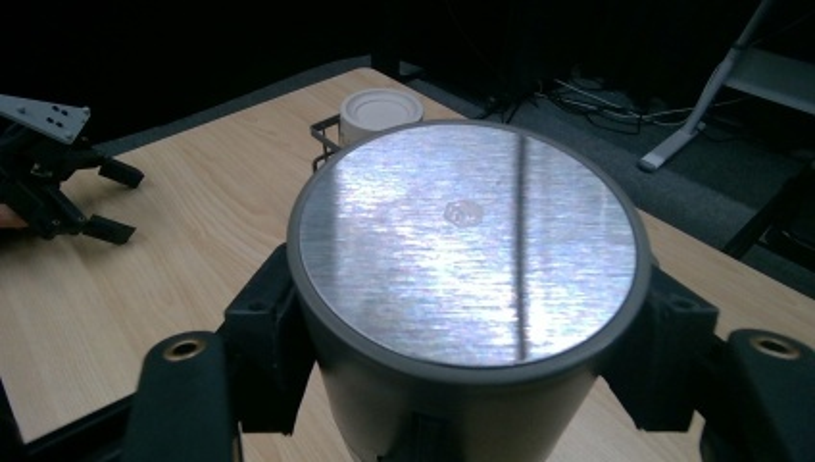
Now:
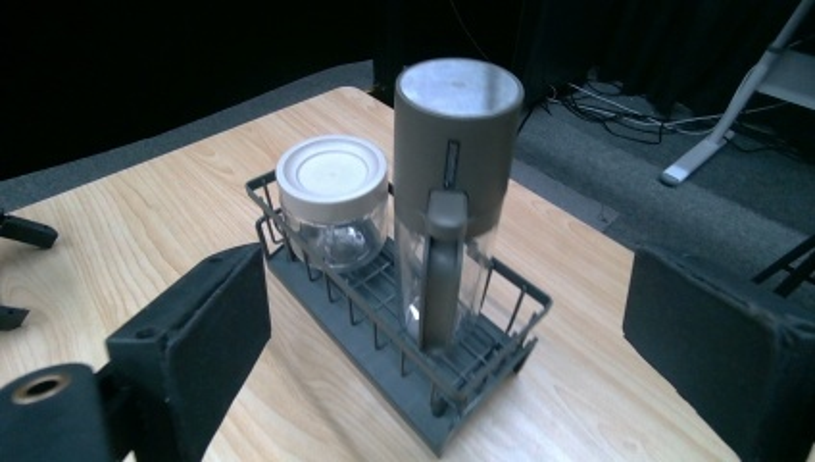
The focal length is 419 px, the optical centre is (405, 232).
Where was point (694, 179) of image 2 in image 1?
[670, 166]
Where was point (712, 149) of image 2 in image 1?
[685, 138]
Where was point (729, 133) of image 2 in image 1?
[701, 124]
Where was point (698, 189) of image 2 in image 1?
[673, 175]
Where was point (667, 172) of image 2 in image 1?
[645, 159]
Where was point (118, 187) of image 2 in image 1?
[180, 145]
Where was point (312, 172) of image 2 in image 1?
[366, 113]
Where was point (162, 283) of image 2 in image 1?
[234, 216]
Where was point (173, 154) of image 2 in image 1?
[223, 120]
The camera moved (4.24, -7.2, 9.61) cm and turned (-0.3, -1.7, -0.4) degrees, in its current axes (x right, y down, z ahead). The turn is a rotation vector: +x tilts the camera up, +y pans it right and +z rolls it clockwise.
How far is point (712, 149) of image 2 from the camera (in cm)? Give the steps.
Same point in image 1: (685, 138)
Lens distortion: small
Without the rotation = (685, 138) rotated by (0.3, 1.7, 0.4) degrees = (704, 136)
Parallax in y = 136 - 149 = -13 px
Pixels from centre = 136 - 232 = -96 px
Depth = (focal length * move down - pixels from centre * move ahead) / parallax = (419 * (-7.2) - (-96) * 9.61) / (-13) = (-3016.8 - (-922.56)) / (-13) = -2094.24 / (-13) = 161.1 cm
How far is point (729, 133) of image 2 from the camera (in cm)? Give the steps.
Same point in image 1: (701, 124)
Lens distortion: small
Without the rotation = (701, 124) rotated by (0.3, 1.7, 0.4) degrees = (721, 121)
Parallax in y = 121 - 133 = -12 px
Pixels from centre = 121 - 232 = -111 px
Depth = (focal length * move down - pixels from centre * move ahead) / parallax = (419 * (-7.2) - (-111) * 9.61) / (-12) = (-3016.8 - (-1066.71)) / (-12) = -1950.09 / (-12) = 162.5 cm
